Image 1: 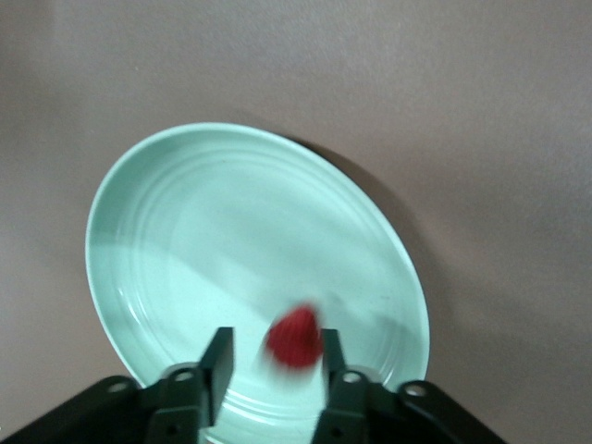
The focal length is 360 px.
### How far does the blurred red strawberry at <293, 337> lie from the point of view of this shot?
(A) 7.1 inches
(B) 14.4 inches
A

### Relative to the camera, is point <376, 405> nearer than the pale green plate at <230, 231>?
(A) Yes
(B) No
A

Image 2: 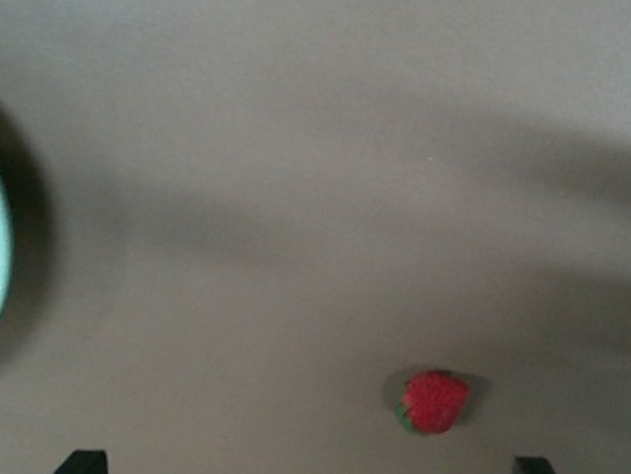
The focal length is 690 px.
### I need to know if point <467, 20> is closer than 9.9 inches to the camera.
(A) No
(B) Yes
A

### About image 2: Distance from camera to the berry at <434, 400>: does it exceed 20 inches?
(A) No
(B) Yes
A

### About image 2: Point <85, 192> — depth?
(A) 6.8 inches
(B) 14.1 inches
B

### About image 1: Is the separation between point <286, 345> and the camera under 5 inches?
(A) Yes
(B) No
B

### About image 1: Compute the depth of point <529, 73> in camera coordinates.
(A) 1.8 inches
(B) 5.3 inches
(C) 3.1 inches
B

